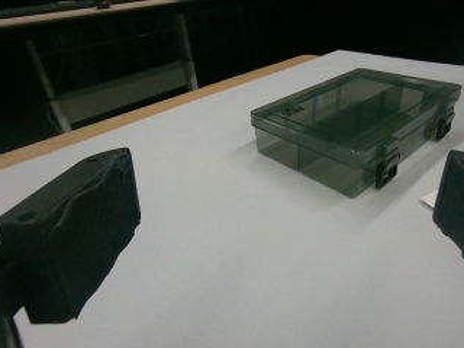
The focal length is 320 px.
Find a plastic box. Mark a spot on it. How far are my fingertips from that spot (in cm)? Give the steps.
Where the fingertips would meet: at (292, 179), depth ~ 11.2 cm
Plastic box: at (344, 128), depth ~ 33.4 cm
Ahead = object depth - fingertip depth = 33.4 - 11.2 = 22.2 cm
Right of the fingertips ~ 7.5 cm
Down from the fingertips ~ -5.1 cm
Straight-line distance = sqrt(ahead**2 + right**2 + down**2) = sqrt(22.2**2 + 7.5**2 + (-5.1)**2) = 24.0 cm
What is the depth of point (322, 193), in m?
0.28
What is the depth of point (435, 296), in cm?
18.6
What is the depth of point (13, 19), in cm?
104.4
